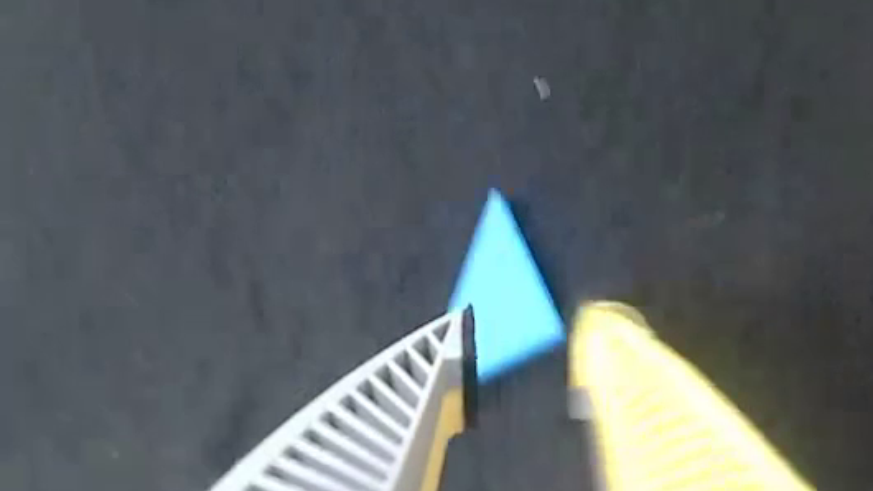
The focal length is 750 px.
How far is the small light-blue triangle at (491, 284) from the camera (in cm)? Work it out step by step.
Actual span ≈ 2.1 cm
Endpoints: (450, 302), (538, 265)
Span in the image = sqrt((538 - 450)^2 + (302 - 265)^2) = 95 px
Depth = focal length * actual span / span in the image = 750 * 2.1 / 95 = 16.6 cm
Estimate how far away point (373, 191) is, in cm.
17.7
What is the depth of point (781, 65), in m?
0.16
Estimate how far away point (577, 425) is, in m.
0.15
